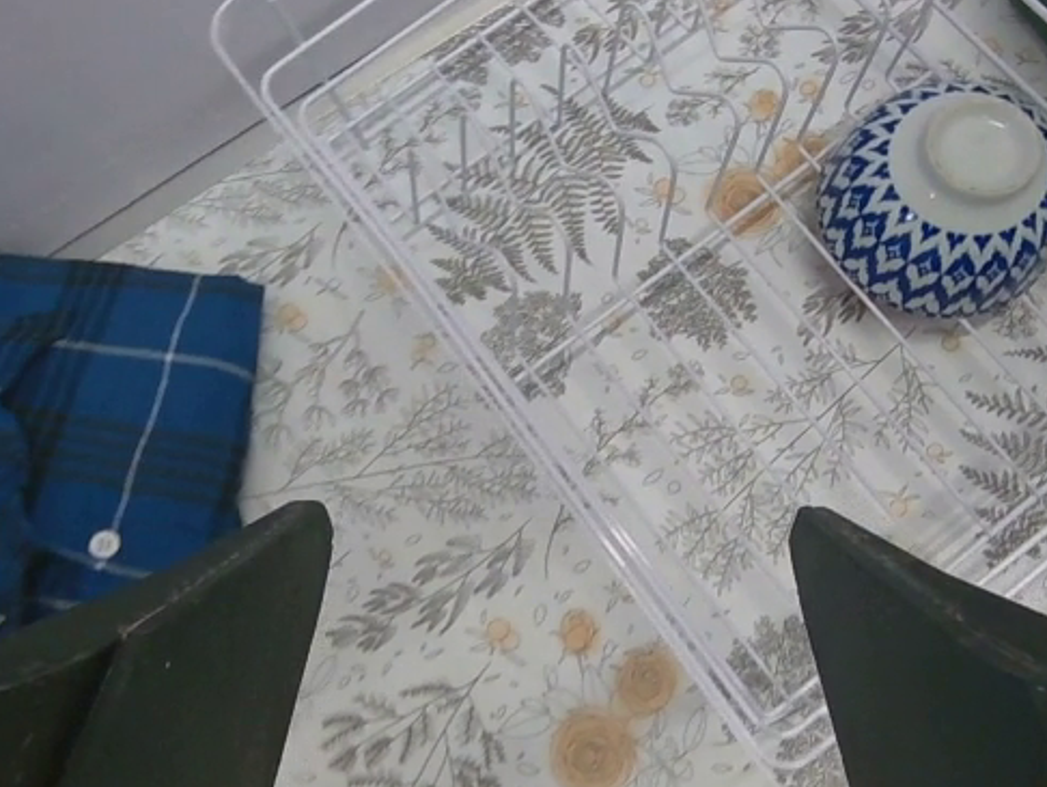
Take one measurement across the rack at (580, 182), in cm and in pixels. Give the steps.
Physical span ≈ 36.2 cm
Edge pixels: (504, 419), (1045, 10)
Span in pixels = sqrt((1045 - 504)^2 + (419 - 10)^2) = 678 px
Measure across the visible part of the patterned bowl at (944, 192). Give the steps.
Physical span ≈ 10.6 cm
Edge pixels: (866, 115), (1031, 280)
Span in pixels = sqrt((1031 - 866)^2 + (280 - 115)^2) = 233 px
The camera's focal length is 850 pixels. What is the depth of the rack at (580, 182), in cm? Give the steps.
Distance from the camera = focal length * physical span / span in pixels = 850 * 36.2 / 678 = 45.4 cm
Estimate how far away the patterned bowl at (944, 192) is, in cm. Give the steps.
Distance from the camera = focal length * physical span / span in pixels = 850 * 10.6 / 233 = 38.7 cm
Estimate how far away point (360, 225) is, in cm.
46.3
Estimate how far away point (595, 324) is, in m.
0.44
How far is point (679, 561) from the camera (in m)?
0.41
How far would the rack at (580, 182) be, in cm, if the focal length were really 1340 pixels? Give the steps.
Distance from the camera = focal length * physical span / span in pixels = 1340 * 36.2 / 678 = 71.5 cm
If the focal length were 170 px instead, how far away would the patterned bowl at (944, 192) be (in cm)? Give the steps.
Distance from the camera = focal length * physical span / span in pixels = 170 * 10.6 / 233 = 7.7 cm
